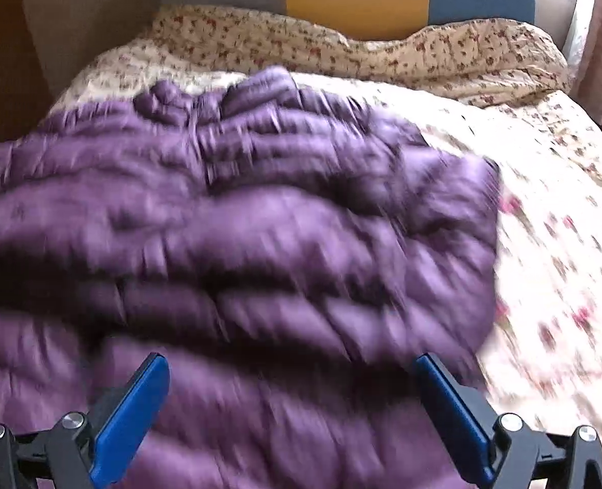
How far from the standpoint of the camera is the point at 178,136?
23.9 cm

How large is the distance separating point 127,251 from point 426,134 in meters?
0.29

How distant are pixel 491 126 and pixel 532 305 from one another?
0.41 meters

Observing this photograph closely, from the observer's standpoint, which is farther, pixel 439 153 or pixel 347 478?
pixel 439 153

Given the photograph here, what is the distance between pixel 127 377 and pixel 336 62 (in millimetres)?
800

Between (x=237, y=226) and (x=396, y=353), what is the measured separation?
0.316ft

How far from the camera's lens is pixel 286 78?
0.28 meters

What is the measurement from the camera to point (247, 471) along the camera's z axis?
0.10 m

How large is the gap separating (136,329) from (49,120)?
296 millimetres

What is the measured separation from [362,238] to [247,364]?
84mm

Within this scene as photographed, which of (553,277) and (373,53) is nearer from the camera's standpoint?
(553,277)

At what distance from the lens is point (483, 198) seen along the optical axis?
180mm

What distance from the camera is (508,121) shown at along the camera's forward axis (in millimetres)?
495

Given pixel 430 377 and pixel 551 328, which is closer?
pixel 430 377

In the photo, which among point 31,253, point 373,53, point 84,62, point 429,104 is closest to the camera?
point 31,253

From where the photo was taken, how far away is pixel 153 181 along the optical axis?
0.18 metres

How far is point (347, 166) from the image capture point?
0.626 ft

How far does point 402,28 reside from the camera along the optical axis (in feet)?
2.20

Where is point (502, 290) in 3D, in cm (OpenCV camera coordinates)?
(14.3, 2.9, 18.7)

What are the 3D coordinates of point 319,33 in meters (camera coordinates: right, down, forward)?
(0.052, -0.526, 0.651)

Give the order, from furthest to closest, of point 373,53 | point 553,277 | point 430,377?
point 373,53
point 553,277
point 430,377

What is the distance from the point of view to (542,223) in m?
0.23

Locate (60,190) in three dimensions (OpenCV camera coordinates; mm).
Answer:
(-159, -40, 162)
